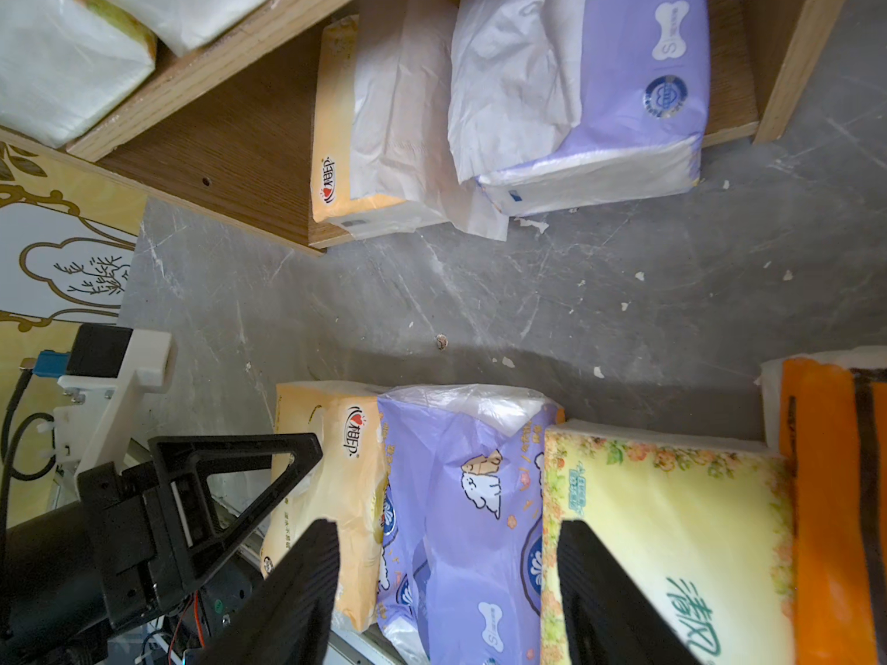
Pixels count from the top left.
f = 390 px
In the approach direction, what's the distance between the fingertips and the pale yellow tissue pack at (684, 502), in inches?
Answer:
1.9 in.
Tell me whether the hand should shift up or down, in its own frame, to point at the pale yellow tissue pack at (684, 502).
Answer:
Down.
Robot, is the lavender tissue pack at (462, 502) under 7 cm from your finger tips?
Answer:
No.
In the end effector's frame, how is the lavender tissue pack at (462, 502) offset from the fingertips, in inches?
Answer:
Right by 0.4 in; down by 3.1 in; forward by 3.0 in.
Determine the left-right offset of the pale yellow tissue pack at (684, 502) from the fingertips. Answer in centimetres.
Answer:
Right by 9.5 cm.
